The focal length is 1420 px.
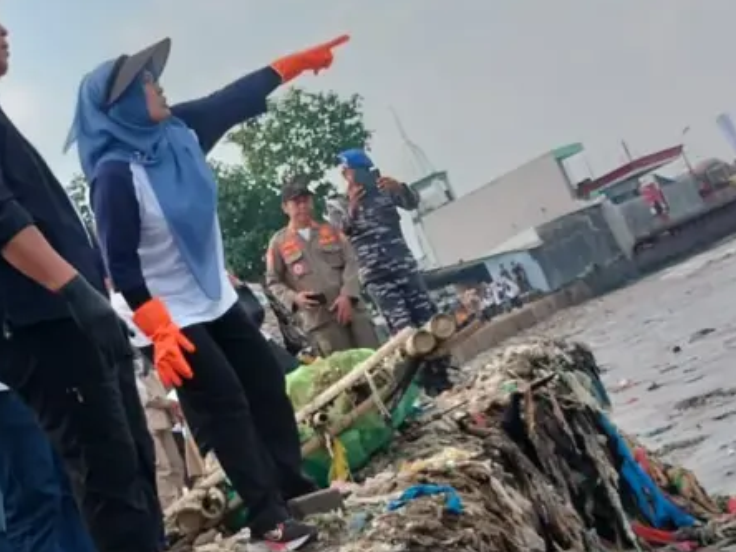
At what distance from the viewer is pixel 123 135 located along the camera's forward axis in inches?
184

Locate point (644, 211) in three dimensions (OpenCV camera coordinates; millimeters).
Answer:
(8773, -2046, 46047)

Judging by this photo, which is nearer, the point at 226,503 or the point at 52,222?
the point at 52,222

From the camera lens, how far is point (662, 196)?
46670 millimetres

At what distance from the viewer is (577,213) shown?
4451cm

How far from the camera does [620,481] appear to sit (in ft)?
23.6

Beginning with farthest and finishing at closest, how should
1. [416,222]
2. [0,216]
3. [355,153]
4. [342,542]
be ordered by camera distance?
[416,222] → [355,153] → [342,542] → [0,216]

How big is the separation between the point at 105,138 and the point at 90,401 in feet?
4.13

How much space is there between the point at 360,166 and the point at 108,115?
4.73m

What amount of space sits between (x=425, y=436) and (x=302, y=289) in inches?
121

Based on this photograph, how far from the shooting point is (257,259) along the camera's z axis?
104ft

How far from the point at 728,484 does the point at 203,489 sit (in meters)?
3.23

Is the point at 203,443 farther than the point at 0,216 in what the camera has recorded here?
Yes

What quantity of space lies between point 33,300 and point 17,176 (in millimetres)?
356

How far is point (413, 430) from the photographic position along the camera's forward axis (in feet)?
21.2

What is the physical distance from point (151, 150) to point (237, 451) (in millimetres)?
1040

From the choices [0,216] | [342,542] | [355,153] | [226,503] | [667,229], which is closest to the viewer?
[0,216]

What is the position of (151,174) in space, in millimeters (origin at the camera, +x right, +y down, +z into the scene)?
(-715, -335, 4697)

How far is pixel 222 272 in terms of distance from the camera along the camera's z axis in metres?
4.86

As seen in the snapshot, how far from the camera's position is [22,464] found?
4157 millimetres

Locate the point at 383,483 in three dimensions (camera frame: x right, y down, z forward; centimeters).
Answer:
(6, 74, 507)

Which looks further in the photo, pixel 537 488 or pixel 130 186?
pixel 537 488

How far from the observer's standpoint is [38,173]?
391 cm
